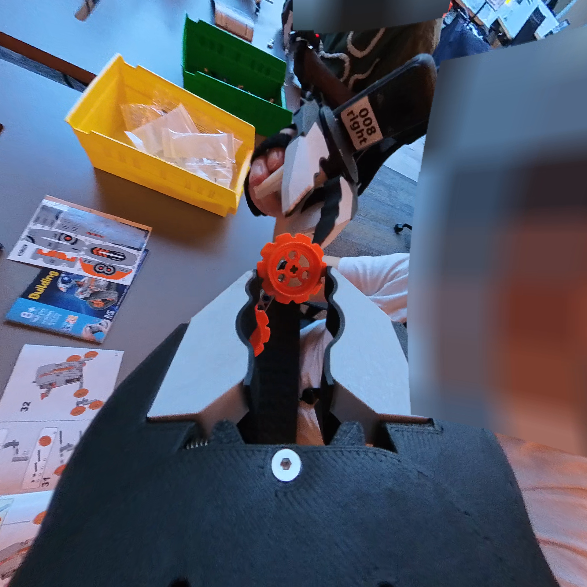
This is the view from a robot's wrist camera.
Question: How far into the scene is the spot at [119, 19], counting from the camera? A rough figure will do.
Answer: 642 millimeters.

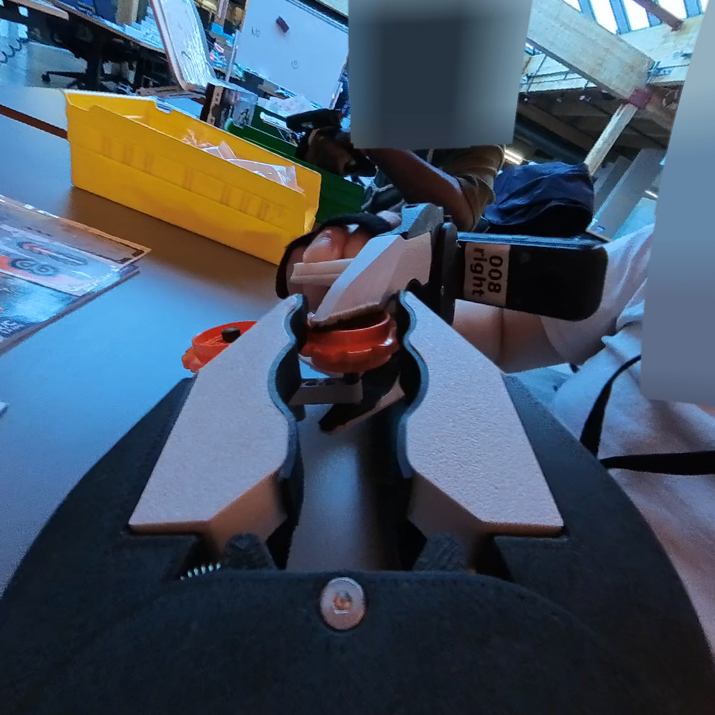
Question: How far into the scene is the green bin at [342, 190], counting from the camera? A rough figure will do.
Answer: 753 millimeters.

